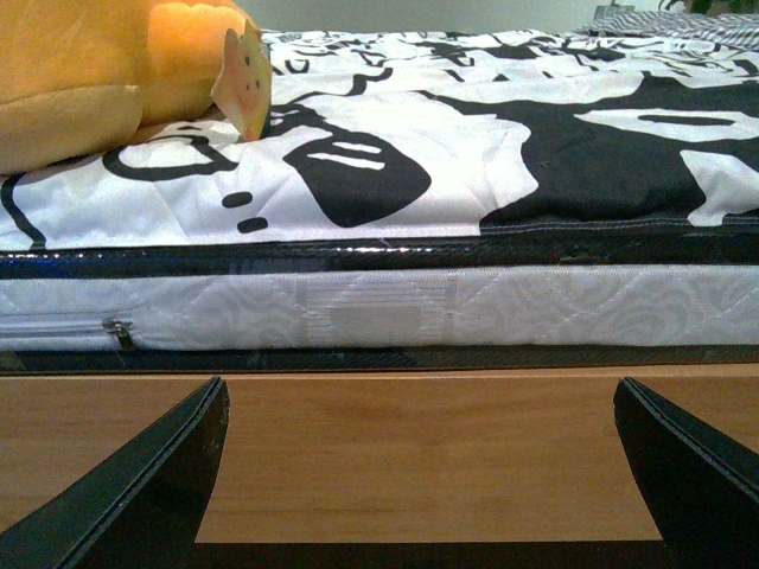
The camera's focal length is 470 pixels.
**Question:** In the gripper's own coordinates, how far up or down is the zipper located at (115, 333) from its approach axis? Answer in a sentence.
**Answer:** You'd move 8.0 cm down.

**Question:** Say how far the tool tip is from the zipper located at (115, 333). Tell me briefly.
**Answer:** Roughly 22.0 cm.

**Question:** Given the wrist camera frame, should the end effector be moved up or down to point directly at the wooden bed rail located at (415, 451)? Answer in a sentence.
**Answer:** Shift down.

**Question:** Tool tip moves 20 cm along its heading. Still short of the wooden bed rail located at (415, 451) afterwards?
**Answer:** no

